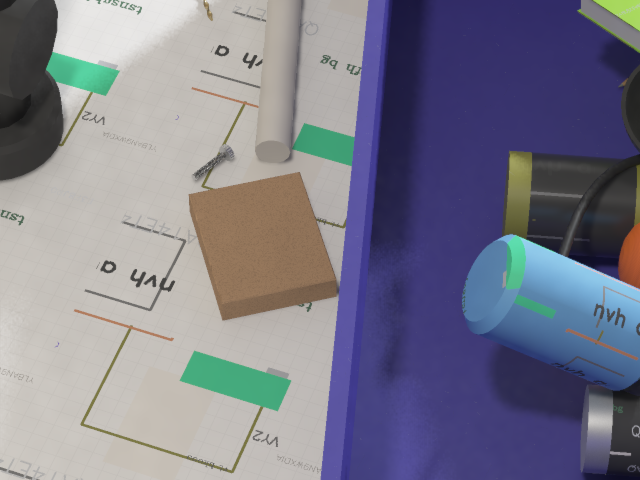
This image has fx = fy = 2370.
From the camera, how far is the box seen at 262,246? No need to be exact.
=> Approximately 1.6 m
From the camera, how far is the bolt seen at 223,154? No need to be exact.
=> Approximately 1.7 m
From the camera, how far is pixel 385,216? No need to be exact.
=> Approximately 1.6 m
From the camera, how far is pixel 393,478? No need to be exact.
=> Approximately 1.5 m
